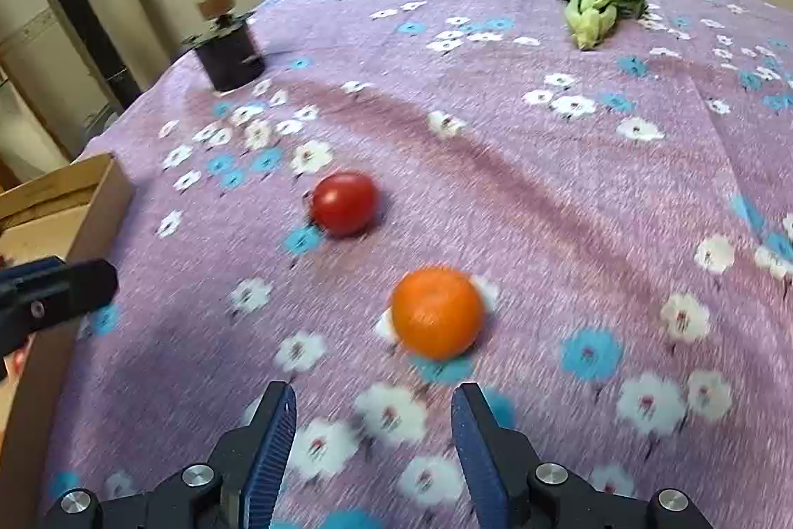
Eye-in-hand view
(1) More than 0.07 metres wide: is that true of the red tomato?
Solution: no
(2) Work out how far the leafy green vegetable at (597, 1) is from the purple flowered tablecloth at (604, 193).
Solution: 0.220 metres
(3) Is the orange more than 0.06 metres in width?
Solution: no
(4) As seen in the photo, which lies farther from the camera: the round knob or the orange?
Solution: the round knob
